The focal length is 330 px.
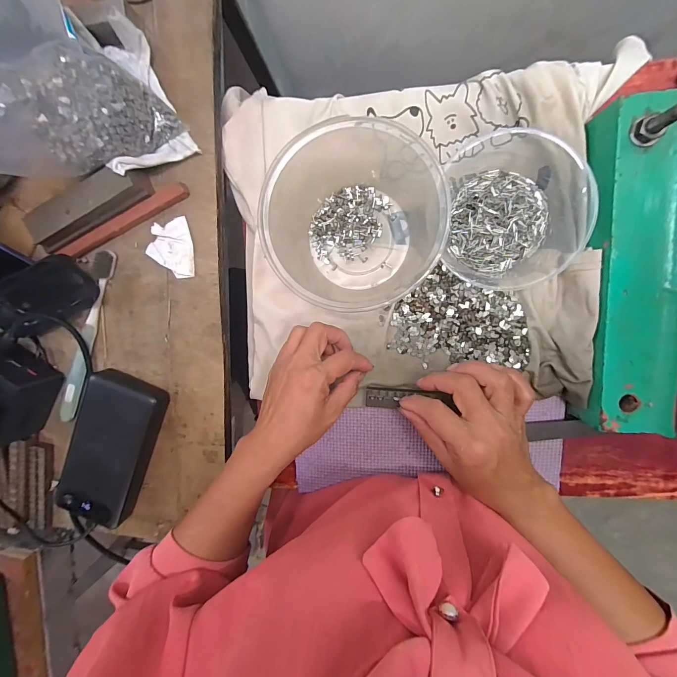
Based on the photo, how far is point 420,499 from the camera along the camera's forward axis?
27.7 centimetres

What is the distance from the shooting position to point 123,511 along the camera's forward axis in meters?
0.34

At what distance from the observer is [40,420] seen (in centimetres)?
34.4

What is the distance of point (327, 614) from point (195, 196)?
333 mm

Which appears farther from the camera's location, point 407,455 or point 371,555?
point 407,455

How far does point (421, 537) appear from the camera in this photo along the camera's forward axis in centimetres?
20.7

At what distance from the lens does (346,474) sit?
354 mm

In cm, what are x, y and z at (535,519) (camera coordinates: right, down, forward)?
(16.0, 14.8, 26.6)

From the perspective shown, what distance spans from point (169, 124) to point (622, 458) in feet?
1.74

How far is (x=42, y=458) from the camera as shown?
354 mm

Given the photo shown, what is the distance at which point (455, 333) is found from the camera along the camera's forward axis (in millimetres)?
310

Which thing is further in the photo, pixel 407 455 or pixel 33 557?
pixel 33 557

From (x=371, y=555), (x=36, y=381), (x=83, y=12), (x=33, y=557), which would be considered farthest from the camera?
(x=33, y=557)

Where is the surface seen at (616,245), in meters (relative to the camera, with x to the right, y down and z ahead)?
(0.214, -0.072, 0.252)

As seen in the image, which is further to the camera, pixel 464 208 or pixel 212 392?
pixel 212 392

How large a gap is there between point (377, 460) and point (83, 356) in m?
0.32

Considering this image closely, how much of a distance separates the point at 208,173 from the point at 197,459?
11.07 inches

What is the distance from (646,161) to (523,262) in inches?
4.01

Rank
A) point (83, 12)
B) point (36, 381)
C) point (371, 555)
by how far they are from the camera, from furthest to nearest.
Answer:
point (36, 381) → point (83, 12) → point (371, 555)

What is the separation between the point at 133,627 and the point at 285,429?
16.1 centimetres

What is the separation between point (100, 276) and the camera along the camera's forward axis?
12.53 inches

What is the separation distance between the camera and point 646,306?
25.2 cm

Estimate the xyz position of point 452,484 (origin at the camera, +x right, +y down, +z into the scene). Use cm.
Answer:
(10.6, 13.6, 30.4)
